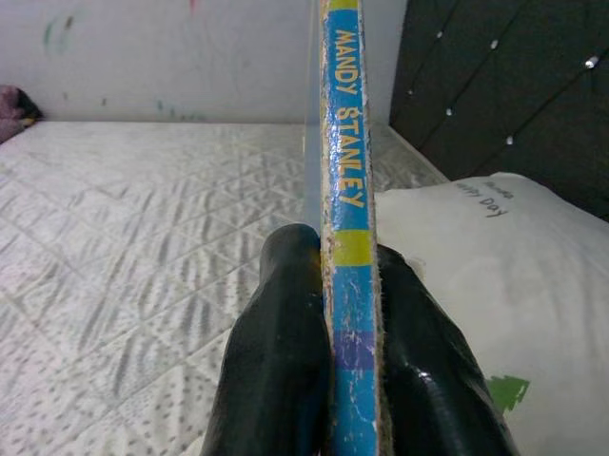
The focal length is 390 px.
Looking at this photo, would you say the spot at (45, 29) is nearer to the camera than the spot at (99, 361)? No.
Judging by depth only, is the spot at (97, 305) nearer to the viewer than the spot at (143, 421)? No.
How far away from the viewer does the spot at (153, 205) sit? ~84.6 cm.
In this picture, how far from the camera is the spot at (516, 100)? ~78.4 cm.
